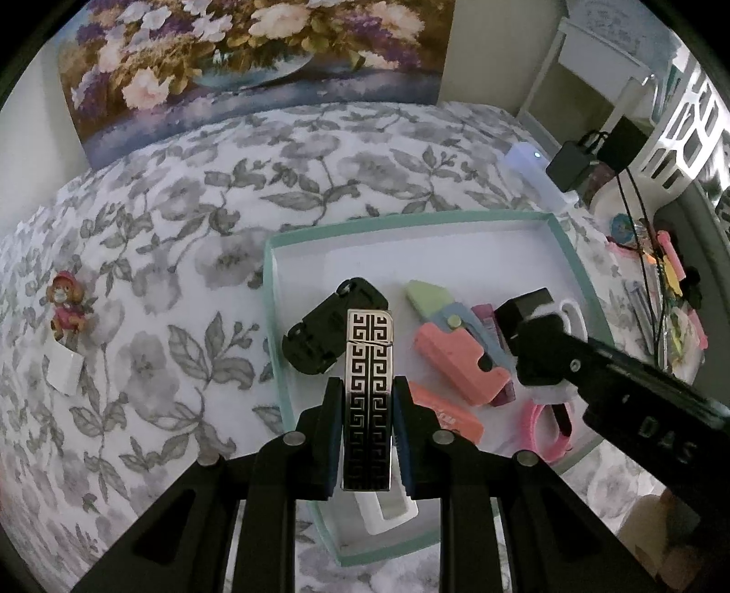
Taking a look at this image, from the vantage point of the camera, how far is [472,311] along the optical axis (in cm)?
20.6

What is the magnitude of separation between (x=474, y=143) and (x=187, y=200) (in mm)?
374

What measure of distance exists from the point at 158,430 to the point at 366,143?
0.360 meters

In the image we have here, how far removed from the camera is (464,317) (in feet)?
0.632

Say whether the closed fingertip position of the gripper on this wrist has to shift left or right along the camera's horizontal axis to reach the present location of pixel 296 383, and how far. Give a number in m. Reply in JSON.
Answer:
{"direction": "left", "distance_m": 0.045}

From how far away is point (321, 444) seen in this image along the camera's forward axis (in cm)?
8.0

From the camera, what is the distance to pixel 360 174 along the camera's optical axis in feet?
0.876

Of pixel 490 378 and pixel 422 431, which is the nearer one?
pixel 422 431

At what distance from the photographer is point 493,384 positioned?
6.53 inches

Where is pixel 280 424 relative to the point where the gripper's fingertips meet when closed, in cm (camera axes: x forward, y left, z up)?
(4.5, 5.7, -4.2)

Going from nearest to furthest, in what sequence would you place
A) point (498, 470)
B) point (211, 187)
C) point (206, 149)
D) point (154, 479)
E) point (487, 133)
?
point (498, 470)
point (154, 479)
point (211, 187)
point (206, 149)
point (487, 133)

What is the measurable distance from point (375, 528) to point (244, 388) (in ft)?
0.420

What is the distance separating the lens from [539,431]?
18.4 centimetres

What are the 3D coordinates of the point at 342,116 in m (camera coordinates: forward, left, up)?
(0.313, 0.029, 0.268)

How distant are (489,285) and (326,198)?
6.67 inches

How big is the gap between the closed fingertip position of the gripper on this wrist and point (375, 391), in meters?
0.018

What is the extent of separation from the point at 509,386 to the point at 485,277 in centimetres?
9.9

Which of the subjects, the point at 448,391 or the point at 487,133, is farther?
the point at 487,133

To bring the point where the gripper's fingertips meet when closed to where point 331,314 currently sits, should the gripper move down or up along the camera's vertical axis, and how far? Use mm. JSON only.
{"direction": "up", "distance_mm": 34}

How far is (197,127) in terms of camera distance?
29.1 centimetres

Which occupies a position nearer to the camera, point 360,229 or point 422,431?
point 422,431

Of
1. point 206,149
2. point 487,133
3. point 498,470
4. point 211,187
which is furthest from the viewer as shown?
point 487,133

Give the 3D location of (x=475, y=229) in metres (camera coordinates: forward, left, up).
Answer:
(0.246, -0.108, 0.080)

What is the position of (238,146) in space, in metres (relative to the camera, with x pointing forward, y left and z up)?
(0.274, 0.152, 0.203)

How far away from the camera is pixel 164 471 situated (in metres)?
0.147

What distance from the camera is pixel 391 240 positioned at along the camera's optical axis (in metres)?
0.233

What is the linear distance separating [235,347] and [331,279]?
0.298ft
